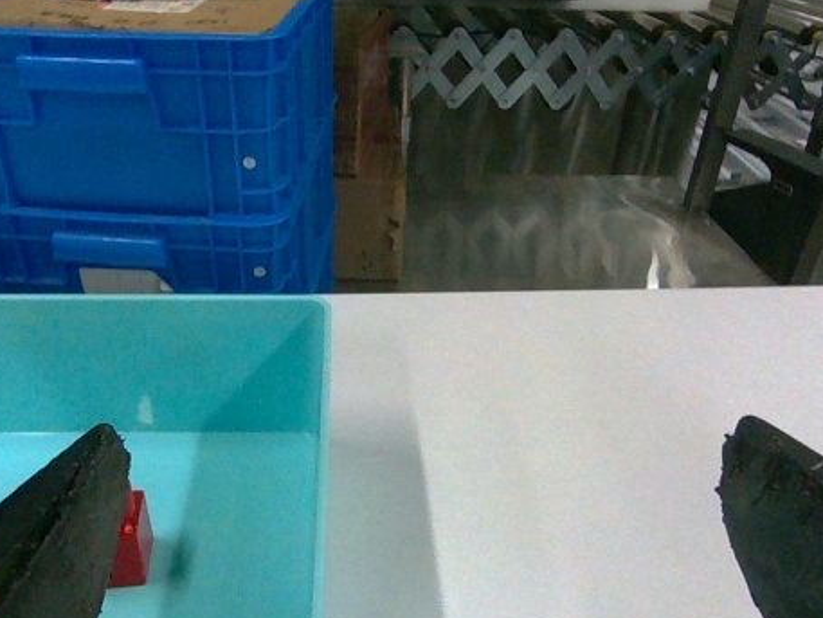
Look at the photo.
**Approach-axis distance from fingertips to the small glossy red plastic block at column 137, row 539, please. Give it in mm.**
167 mm

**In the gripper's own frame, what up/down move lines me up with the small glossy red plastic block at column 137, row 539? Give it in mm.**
down: 216 mm

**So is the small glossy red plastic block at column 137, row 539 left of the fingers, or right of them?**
left

